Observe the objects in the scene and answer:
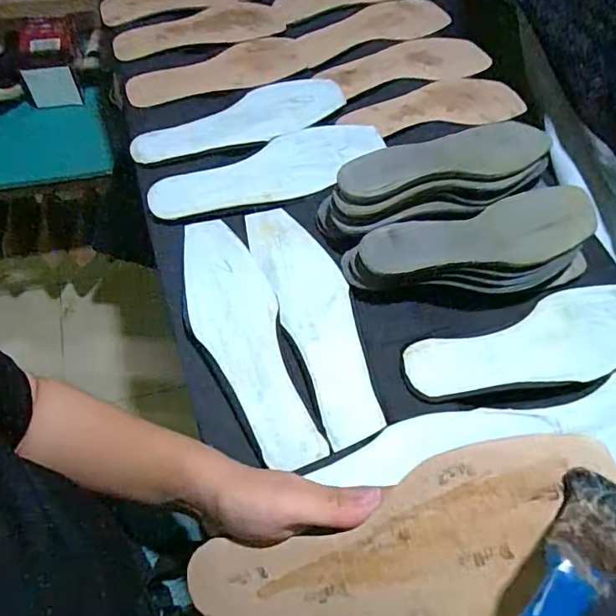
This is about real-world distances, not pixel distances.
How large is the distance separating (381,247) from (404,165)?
8.8 cm

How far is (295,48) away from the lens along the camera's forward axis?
0.686m

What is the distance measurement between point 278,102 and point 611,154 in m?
0.453

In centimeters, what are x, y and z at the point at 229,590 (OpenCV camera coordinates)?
(-4.6, 16.4, 29.3)

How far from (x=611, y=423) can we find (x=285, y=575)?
335 millimetres

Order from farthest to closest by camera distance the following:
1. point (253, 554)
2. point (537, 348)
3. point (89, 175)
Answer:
point (89, 175) → point (537, 348) → point (253, 554)

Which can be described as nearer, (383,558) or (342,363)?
(383,558)

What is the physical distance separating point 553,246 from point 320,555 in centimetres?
37.9

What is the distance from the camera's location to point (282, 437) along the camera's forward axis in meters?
0.430

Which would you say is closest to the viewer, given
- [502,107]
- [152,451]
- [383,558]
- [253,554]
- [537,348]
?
[383,558]

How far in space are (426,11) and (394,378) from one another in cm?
57.1

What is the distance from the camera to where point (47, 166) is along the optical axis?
3.283ft

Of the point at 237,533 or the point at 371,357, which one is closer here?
the point at 237,533

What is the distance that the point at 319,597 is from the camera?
275 millimetres

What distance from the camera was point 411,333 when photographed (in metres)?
0.485

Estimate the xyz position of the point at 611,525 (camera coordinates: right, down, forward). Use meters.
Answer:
(0.124, 0.089, 0.212)

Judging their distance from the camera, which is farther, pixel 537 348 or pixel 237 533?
pixel 537 348

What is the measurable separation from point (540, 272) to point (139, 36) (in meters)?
0.590

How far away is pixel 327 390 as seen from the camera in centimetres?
45.6

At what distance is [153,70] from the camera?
0.649 metres

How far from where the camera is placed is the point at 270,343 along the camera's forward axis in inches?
18.10

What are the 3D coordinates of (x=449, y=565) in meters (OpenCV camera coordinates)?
(0.069, 0.126, 0.251)

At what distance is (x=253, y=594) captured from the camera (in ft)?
0.948
